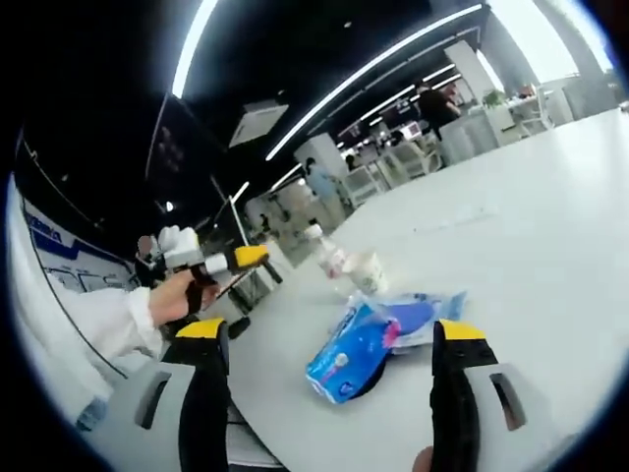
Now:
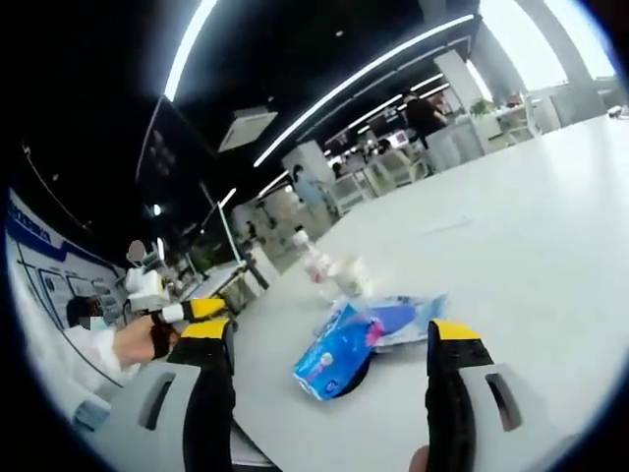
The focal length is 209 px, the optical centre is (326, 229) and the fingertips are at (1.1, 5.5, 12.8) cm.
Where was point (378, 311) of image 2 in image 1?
[395, 309]
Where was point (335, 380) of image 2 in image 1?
[349, 381]
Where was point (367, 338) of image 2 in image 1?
[383, 339]
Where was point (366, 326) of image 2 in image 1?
[382, 326]
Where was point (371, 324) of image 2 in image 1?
[388, 323]
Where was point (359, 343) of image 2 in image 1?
[375, 344]
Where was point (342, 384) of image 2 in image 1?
[357, 387]
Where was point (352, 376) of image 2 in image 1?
[367, 378]
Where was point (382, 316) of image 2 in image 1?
[399, 315]
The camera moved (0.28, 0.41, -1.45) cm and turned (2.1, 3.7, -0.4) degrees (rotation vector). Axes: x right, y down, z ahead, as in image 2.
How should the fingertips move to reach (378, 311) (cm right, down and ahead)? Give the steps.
In image 1: (395, 309)
Lens distortion: small
With the camera's turn undone = (395, 309) rotated by (-2.1, -3.7, 0.4) degrees = (381, 317)
Shift in y = 317 - 311 = 6 px, too small to triangulate
Depth by eye ~ 32.4 cm
Right of the camera ~ 8.8 cm
Down from the camera ~ 13.7 cm
From the fingertips = (right, down, depth) - fingertips = (8.8, 13.7, 32.4) - (1.1, 5.5, 12.8) = (7.7, 8.2, 19.6) cm
Between the fingers? no
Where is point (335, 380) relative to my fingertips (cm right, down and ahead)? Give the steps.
In image 1: (349, 381)
Lens distortion: too large to triangulate
Depth by eye ~ 22.0 cm
Right of the camera ~ 1.2 cm
Down from the camera ~ 19.6 cm
From the fingertips = (right, down, depth) - fingertips = (1.2, 19.6, 22.0) - (1.1, 5.5, 12.8) = (0.1, 14.1, 9.2) cm
Between the fingers? no
